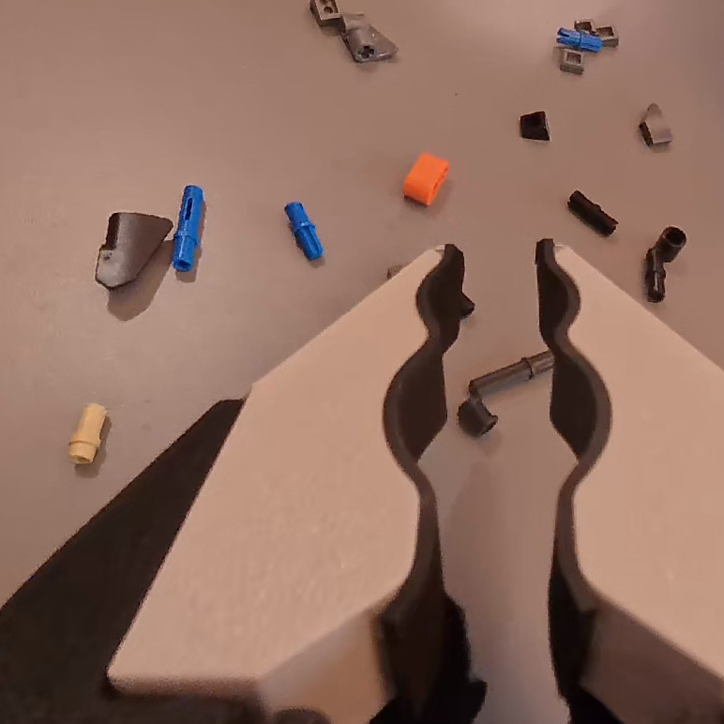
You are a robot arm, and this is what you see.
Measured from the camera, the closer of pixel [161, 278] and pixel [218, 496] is pixel [218, 496].
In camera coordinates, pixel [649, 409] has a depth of 88 mm.
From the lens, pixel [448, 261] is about 125 mm away.
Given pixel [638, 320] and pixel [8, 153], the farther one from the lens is pixel [8, 153].
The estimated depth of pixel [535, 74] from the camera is 242 mm.
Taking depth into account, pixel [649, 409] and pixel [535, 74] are 187 mm apart.
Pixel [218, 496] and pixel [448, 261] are 58 mm apart.
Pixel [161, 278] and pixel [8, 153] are 55 mm apart.
